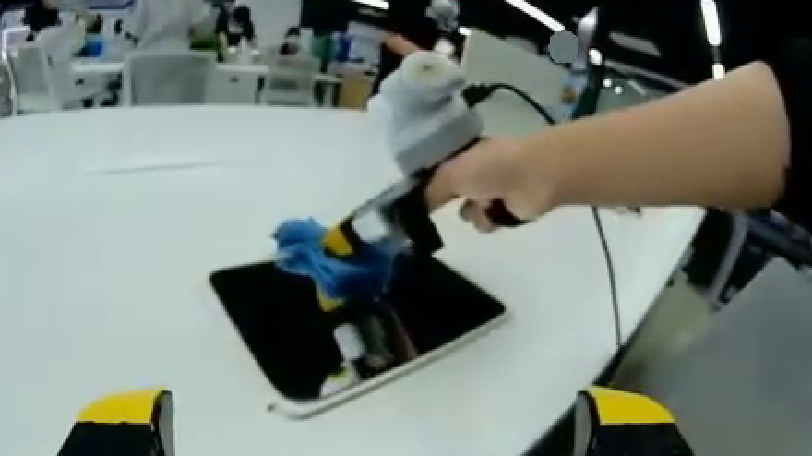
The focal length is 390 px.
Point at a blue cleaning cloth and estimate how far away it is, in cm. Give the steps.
Location: (362, 276)
Opposite edges: (276, 245), (390, 278)
Apparent size = √((390 − 276)² + (278 − 245)²) = 119 px
Physical size ≈ 11.1 cm
Distance = focal length × physical size ÷ apparent size = 390 × 11.1 ÷ 119 = 36.4 cm
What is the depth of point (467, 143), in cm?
25.6
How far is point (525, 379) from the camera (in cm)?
26.3
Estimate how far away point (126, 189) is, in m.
0.447
